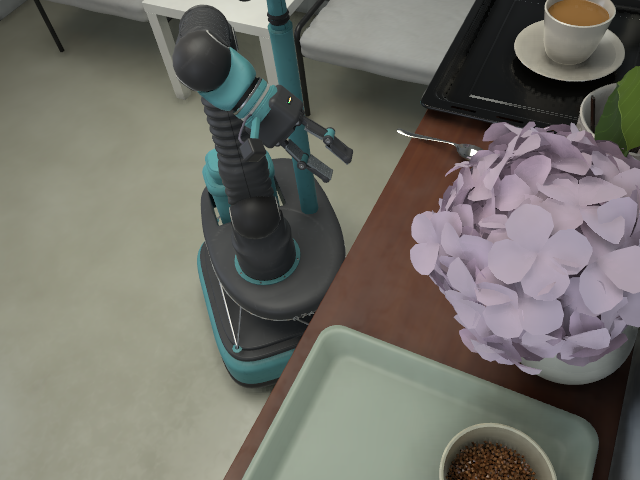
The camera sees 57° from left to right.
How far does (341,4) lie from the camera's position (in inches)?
84.63

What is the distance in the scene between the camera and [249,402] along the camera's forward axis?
5.494 ft

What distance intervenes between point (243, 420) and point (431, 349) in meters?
1.13

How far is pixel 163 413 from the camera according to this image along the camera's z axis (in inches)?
66.07

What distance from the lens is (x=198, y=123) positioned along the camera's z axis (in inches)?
95.68

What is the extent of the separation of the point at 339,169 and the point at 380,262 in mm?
1513

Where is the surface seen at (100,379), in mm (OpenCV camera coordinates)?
(-659, 419, 1762)

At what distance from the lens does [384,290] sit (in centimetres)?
68.8

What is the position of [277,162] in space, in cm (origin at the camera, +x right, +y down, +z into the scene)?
(-12.8, -23.4, 177.2)

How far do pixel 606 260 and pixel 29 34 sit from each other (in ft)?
10.63

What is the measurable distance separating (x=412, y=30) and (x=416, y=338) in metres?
1.60

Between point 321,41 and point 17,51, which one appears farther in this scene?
point 17,51

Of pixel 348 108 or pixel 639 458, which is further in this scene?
pixel 348 108

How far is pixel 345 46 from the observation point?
2.01 metres

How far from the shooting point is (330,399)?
0.61m

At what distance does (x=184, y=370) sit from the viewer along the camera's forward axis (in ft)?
5.75

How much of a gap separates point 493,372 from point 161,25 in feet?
6.75

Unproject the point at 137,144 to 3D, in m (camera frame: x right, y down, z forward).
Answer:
(-0.742, -0.388, 2.386)

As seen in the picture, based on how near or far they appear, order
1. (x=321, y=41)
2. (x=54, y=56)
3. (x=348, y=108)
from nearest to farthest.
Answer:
(x=321, y=41) → (x=348, y=108) → (x=54, y=56)

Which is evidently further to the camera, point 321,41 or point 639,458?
point 321,41

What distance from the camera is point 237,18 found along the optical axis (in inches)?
81.23

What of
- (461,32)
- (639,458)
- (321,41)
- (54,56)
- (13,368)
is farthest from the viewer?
(54,56)

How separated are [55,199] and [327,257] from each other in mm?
1260
